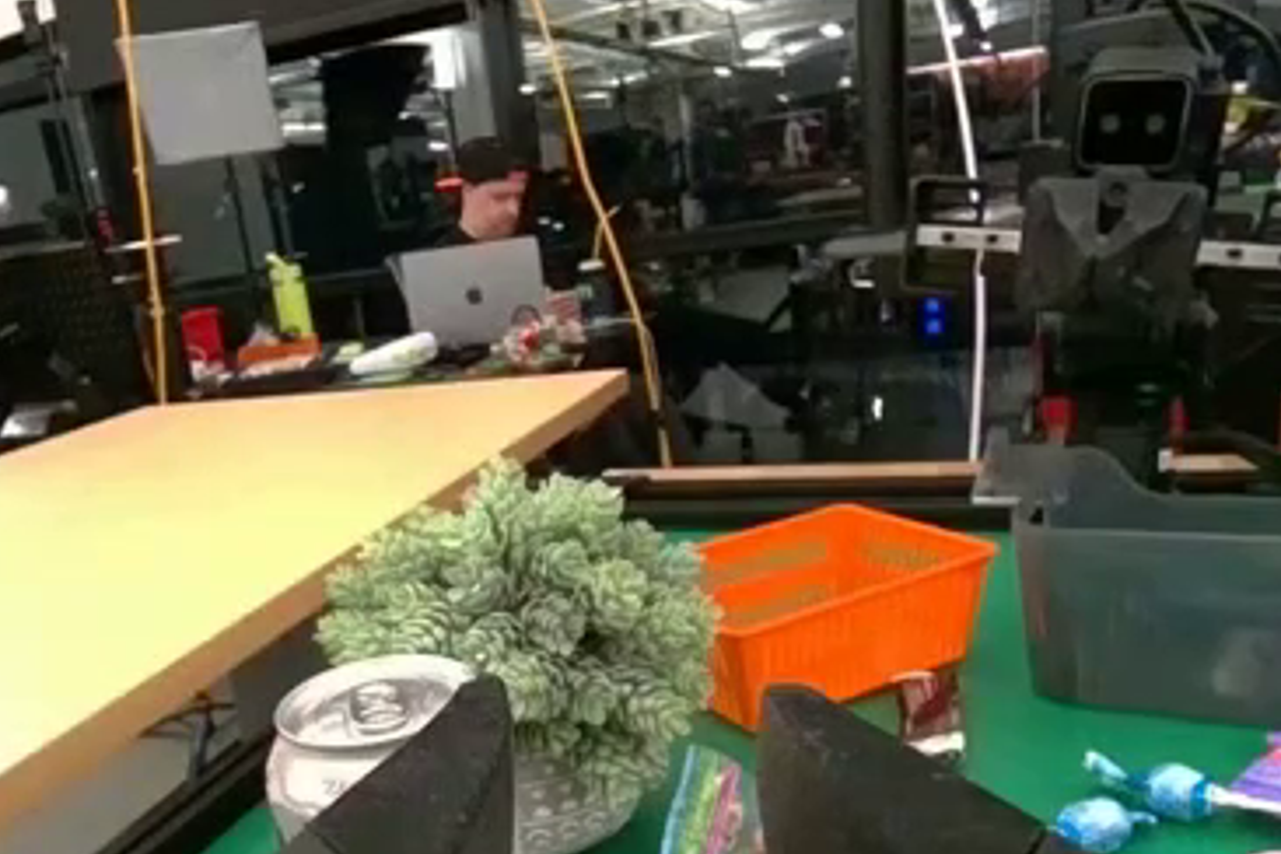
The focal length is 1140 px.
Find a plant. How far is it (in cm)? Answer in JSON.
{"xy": [533, 589], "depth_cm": 39.0}
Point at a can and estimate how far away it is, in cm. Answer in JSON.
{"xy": [344, 719], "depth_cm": 29.8}
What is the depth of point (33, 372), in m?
2.500
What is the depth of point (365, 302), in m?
2.973
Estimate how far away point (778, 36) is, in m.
3.225
